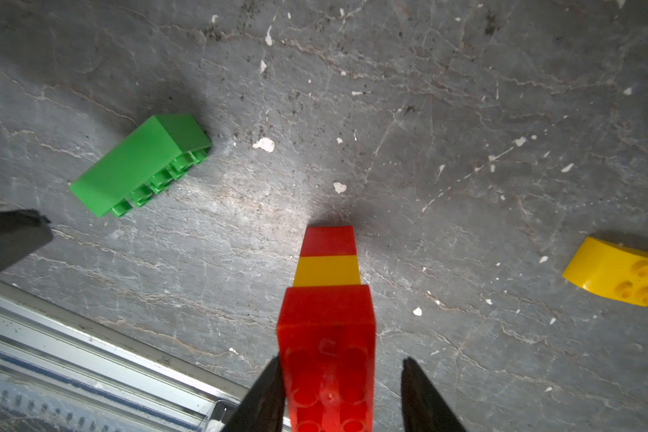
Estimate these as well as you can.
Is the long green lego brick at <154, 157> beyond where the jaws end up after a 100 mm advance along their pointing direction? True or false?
false

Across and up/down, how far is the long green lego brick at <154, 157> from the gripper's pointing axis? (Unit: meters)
left by 0.096 m and up by 0.061 m

